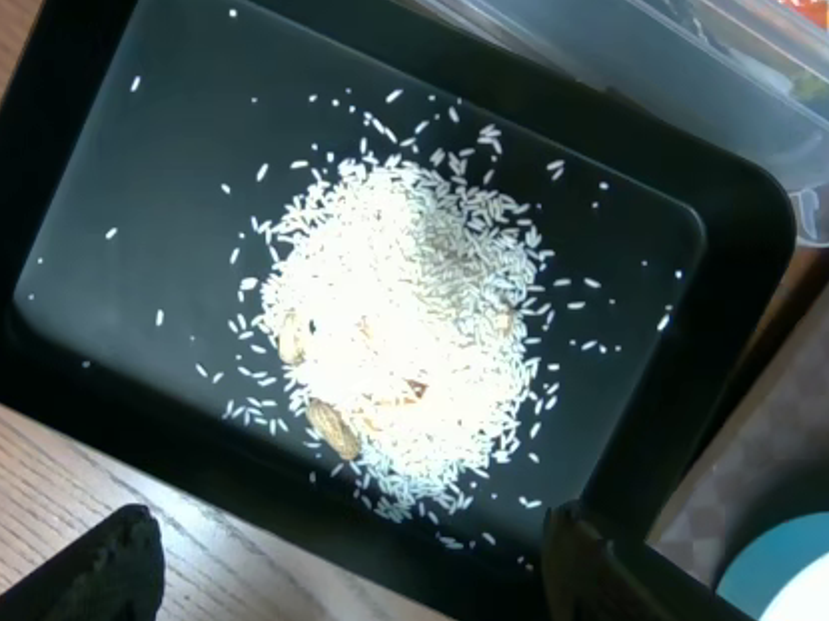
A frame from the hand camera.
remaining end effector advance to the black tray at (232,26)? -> approx. 212 mm
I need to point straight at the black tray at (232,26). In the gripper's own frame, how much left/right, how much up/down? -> left 46 mm; up 60 mm
